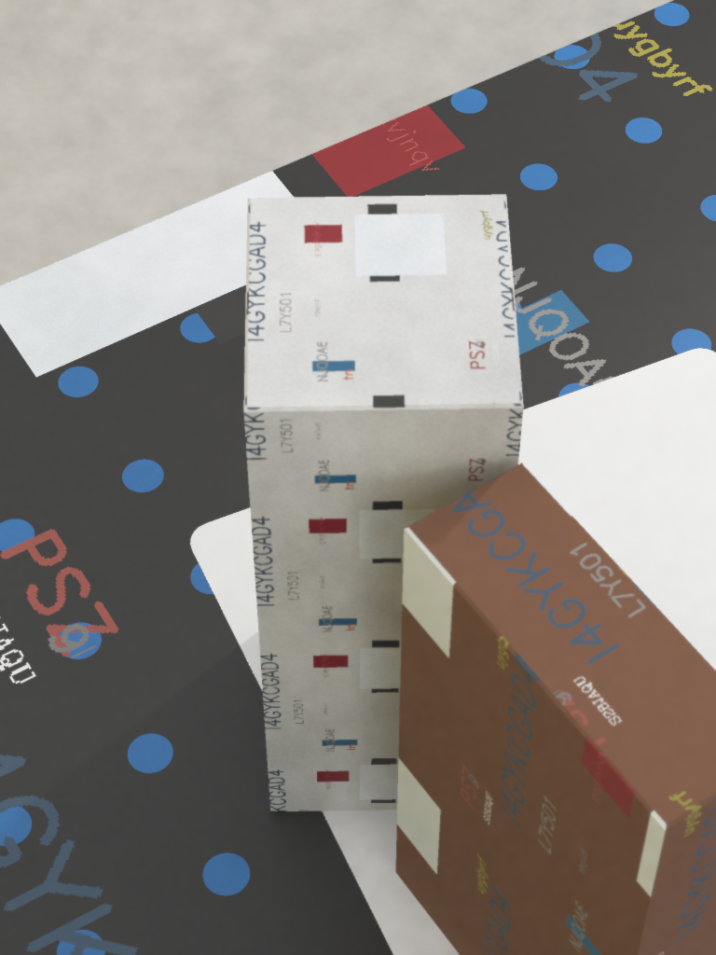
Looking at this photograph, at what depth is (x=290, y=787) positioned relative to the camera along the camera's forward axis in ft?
2.249

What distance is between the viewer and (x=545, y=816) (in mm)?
552

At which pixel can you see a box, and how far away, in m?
(363, 453), 0.554 m

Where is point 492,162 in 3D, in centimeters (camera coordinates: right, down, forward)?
(5.2, -12.3, 87.2)

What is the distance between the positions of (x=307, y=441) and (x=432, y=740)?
98 millimetres

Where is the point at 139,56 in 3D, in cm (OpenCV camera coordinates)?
(-19.6, -37.7, 200.6)

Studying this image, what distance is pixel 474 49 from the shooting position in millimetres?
2011

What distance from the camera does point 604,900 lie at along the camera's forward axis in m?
0.544

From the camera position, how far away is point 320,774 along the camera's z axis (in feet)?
2.229

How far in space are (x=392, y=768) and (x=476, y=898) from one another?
62 millimetres

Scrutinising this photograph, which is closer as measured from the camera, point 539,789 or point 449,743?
point 539,789

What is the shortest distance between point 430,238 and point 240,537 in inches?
8.39

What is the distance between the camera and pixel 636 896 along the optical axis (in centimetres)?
52.6

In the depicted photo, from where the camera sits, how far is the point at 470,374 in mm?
546

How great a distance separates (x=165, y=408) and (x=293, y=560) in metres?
0.218

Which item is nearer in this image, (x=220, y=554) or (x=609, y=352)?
(x=220, y=554)

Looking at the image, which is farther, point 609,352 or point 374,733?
point 609,352

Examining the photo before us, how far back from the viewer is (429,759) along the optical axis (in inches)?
23.92
